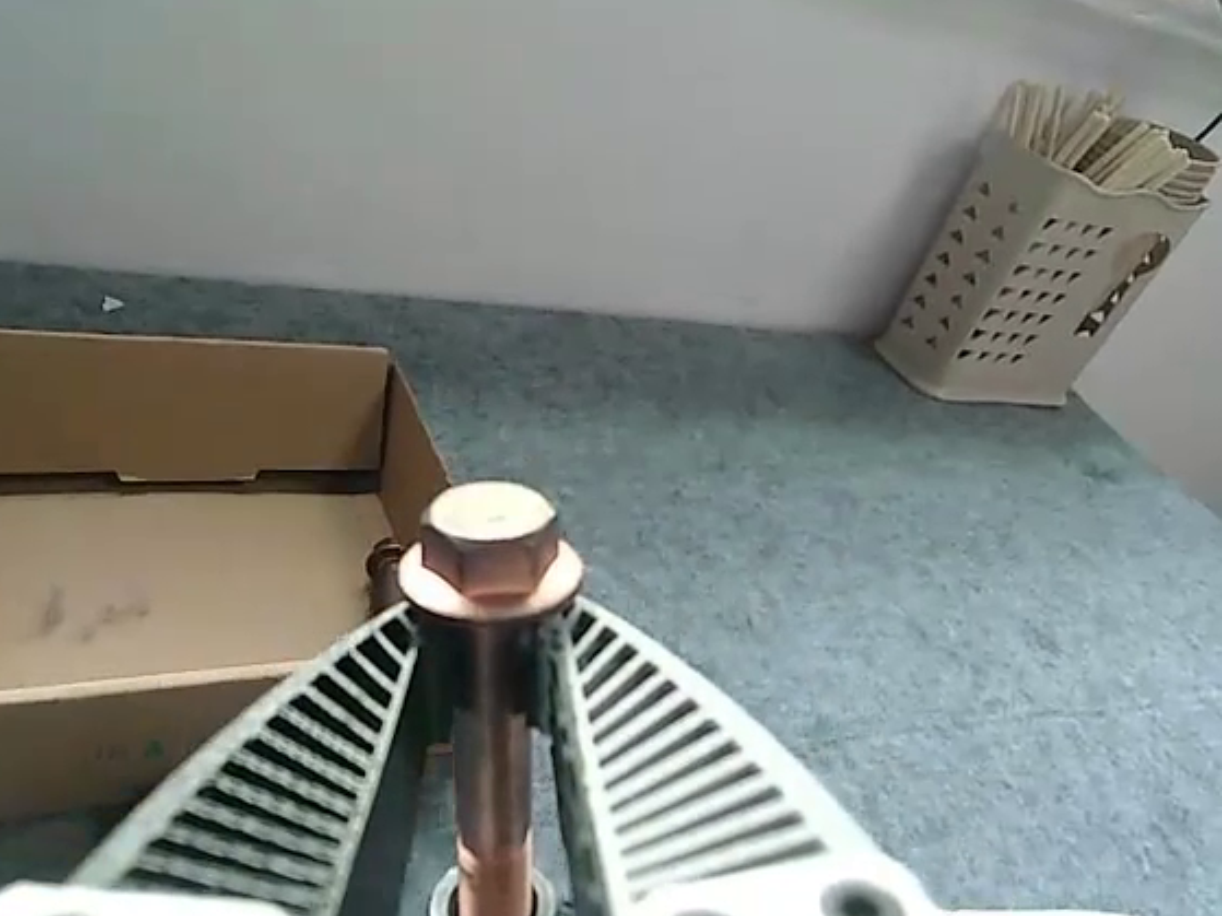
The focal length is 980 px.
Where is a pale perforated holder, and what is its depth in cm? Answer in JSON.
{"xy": [1037, 245], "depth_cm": 58.4}
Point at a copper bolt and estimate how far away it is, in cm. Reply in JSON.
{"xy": [495, 779], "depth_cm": 11.9}
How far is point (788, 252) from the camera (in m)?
0.620
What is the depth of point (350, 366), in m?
0.383
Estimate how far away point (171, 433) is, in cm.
35.9
